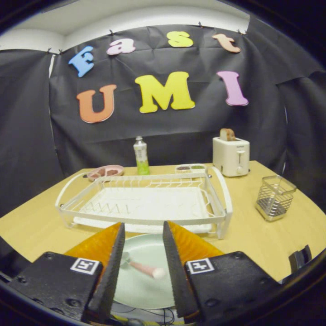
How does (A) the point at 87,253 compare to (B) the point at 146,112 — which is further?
(B) the point at 146,112

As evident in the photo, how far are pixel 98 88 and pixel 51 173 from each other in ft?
2.607

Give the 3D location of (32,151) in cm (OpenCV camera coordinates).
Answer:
(-86.7, -10.2, 67.8)

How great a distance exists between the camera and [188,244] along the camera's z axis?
0.098 metres

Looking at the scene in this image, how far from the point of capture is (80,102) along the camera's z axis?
843mm

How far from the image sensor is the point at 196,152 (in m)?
0.896

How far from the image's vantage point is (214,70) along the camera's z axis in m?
0.750

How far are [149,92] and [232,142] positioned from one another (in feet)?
2.014

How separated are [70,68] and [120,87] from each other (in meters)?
0.558

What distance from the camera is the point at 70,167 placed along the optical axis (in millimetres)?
945

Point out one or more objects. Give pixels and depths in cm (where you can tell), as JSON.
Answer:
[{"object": "pink divided dish", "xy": [106, 171], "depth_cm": 75.7}, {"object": "green bottle", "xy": [141, 156], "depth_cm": 67.8}, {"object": "white dish rack", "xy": [147, 201], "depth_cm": 46.5}, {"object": "wire basket", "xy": [275, 197]}, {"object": "small tray", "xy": [191, 168]}, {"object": "white toaster", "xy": [231, 156], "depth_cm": 56.4}]

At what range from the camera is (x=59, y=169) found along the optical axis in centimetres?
91.6

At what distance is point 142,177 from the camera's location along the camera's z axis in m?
0.527

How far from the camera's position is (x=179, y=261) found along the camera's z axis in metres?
0.072

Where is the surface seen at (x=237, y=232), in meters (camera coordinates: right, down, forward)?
(0.181, 0.181, 0.271)

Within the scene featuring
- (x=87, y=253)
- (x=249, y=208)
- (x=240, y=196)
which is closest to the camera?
(x=87, y=253)

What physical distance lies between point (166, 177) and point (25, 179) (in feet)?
2.948
